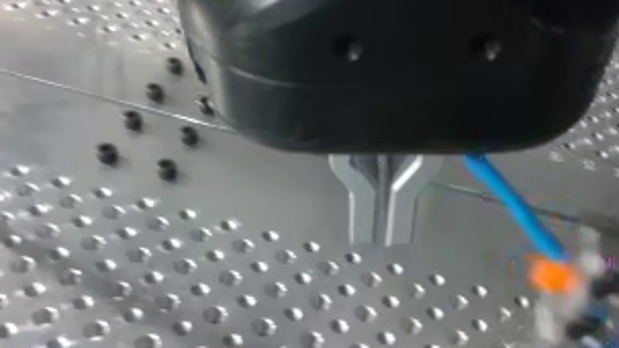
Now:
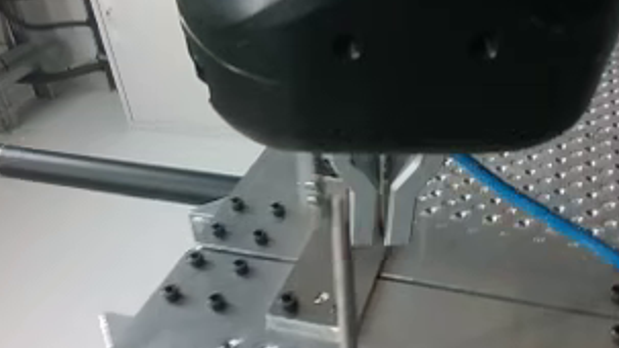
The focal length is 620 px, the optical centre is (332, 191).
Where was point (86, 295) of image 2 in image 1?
out of view
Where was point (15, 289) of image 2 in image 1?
out of view
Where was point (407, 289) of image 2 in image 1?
out of view
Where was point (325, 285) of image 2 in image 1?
out of view
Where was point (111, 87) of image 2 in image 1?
out of view
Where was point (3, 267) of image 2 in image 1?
out of view
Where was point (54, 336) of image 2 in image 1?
out of view
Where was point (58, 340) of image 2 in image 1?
out of view
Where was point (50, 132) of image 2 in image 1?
out of view
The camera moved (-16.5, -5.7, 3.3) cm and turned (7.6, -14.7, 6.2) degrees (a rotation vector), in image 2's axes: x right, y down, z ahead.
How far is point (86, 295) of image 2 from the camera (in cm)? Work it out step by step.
In image 1: out of view, so can't triangulate
Depth by eye ≈ 140.1 cm
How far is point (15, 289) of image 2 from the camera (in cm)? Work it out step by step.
In image 1: out of view, so can't triangulate
Depth by eye ≈ 142.9 cm
